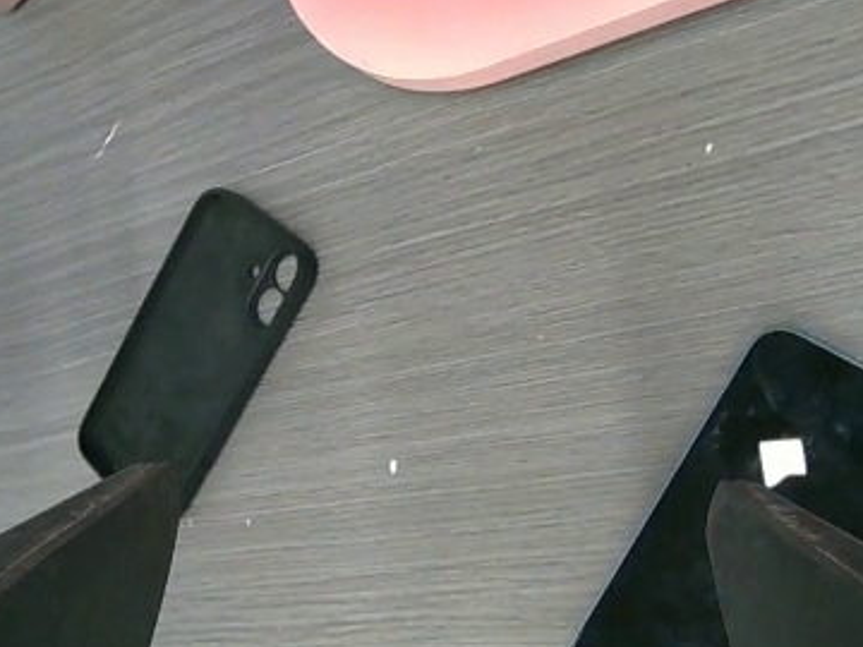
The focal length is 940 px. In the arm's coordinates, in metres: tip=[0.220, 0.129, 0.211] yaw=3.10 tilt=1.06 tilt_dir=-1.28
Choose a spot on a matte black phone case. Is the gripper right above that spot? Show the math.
Matte black phone case: at (197, 351)
Going straight down, the gripper lands at: (735, 496)
Offset right in the picture ≈ -0.243 m
Offset up in the picture ≈ 0.063 m
Picture right, in the arm's axes = (cos(yaw), sin(yaw)) = (cos(3.10), sin(3.10)) = (-0.999, 0.042)
Picture up, in the arm's axes = (-sin(yaw), cos(yaw)) = (-0.042, -0.999)
Move = offset right × picture right + offset up × picture up = -0.243 × (-0.999, 0.042) + 0.063 × (-0.042, -0.999) = (0.240, -0.073) m
Goal = tip + move = (0.220, 0.129) + (0.240, -0.073) = (0.460, 0.056) m
Distance to move = √(0.240² + (-0.073)²) = 0.251 m
Lined up (within 0.02 m)? 0.251 ≥ 0.02, so no
